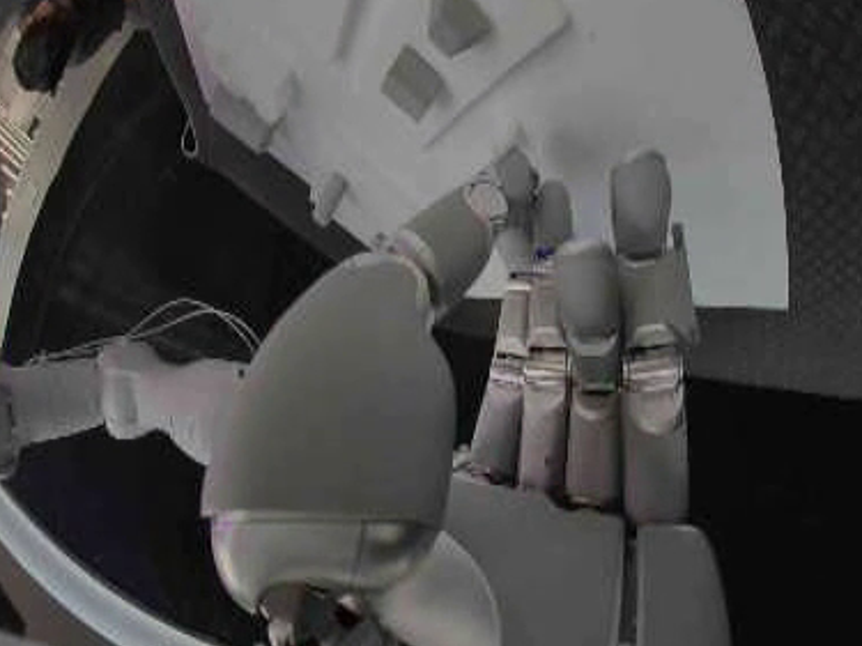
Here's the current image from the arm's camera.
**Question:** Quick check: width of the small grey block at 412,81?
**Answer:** 21 mm.

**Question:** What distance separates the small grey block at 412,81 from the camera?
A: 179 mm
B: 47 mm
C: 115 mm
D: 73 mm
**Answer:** C

